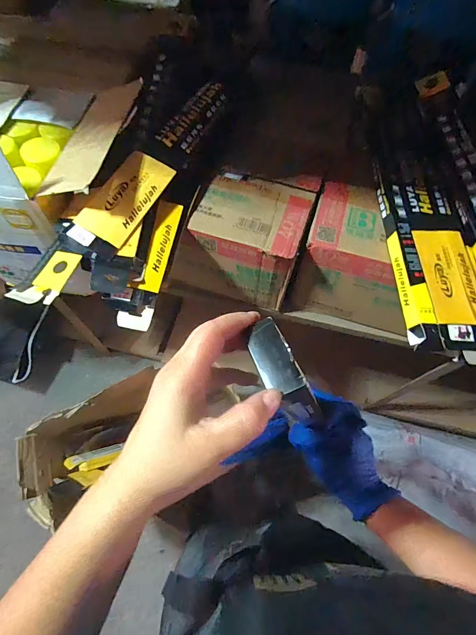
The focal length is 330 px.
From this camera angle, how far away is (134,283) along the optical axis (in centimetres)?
49.8

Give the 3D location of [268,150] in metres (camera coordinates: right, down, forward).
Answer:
(0.068, -0.378, 0.739)

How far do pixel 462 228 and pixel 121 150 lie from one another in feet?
1.916

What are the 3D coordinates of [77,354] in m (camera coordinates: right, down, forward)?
(-0.697, 0.160, 1.418)

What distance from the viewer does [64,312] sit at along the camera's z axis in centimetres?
107.7

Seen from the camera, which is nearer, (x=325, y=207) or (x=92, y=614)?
(x=92, y=614)

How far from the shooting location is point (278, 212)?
1.908 ft

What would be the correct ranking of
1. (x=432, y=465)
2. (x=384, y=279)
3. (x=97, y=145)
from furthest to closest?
(x=432, y=465)
(x=384, y=279)
(x=97, y=145)

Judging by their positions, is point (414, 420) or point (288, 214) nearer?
point (288, 214)

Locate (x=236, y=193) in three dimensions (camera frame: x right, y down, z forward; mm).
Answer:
(-3, -227, 600)

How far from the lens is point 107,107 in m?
0.568

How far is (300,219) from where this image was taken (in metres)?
0.576

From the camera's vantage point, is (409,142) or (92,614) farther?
(409,142)

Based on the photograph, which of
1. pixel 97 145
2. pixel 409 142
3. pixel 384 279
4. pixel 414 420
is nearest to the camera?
pixel 97 145

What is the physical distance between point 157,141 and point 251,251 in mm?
246

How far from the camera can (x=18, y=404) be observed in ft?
4.402

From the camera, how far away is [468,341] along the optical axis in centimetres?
45.1

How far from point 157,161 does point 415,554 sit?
2.064 ft

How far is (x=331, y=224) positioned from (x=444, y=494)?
95.5 cm

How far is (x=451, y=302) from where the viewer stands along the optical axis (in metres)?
0.477

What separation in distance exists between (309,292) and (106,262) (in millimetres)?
398

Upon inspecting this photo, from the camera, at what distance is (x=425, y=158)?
616mm

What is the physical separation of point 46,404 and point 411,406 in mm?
1506
